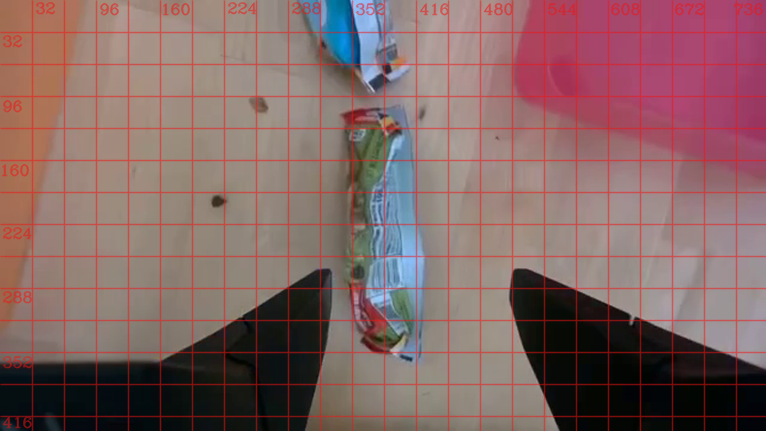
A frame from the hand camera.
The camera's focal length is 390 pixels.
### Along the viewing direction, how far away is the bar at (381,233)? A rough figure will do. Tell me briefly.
It's 0.19 m away.

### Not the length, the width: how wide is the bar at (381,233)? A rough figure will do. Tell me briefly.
That'd be about 0.04 m.

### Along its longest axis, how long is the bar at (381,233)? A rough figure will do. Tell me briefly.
Probably 0.12 m.

